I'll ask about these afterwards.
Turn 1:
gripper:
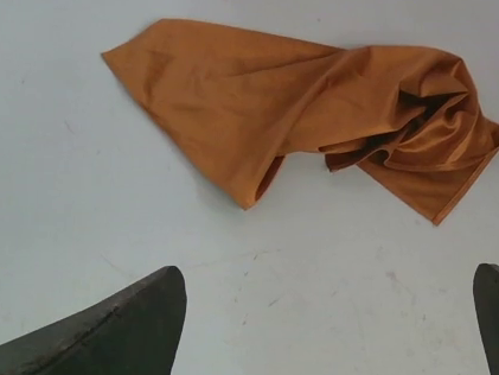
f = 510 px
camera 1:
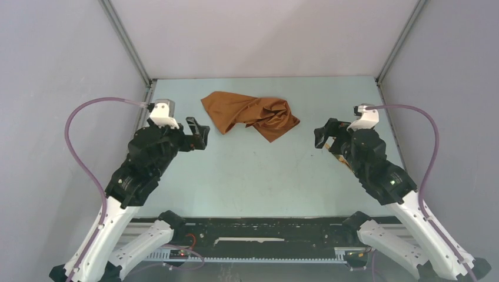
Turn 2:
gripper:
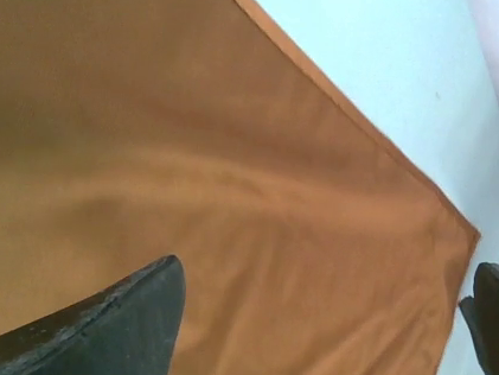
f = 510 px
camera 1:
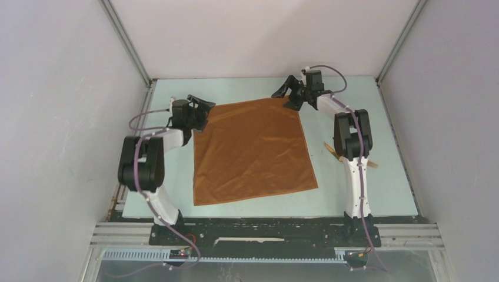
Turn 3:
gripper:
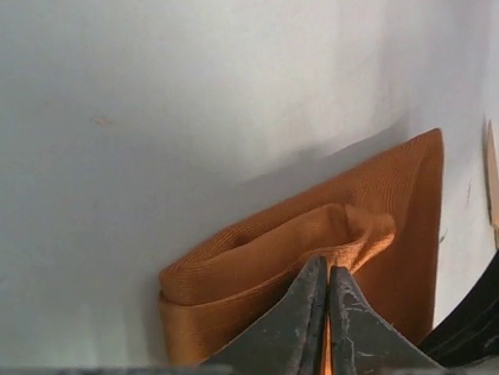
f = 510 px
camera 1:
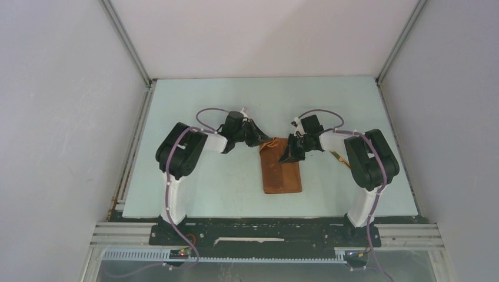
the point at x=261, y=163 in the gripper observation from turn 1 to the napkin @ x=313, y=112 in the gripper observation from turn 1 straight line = 3.5 in
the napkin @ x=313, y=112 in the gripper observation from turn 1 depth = 21.4 in
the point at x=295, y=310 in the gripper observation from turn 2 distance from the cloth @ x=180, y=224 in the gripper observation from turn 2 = 4.0 in
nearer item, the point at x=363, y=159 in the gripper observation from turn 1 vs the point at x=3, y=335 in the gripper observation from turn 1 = the point at x=3, y=335 in the gripper observation from turn 1
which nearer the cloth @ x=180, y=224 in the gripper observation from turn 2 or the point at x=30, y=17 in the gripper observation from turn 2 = the point at x=30, y=17 in the gripper observation from turn 2
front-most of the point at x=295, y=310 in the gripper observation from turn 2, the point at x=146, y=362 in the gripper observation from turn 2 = the point at x=146, y=362 in the gripper observation from turn 2
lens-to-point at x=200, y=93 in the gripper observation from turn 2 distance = 8.5 in
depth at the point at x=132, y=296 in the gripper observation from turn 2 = 4.7 in
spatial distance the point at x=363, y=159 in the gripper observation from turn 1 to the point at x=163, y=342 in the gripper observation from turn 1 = 17.0 in
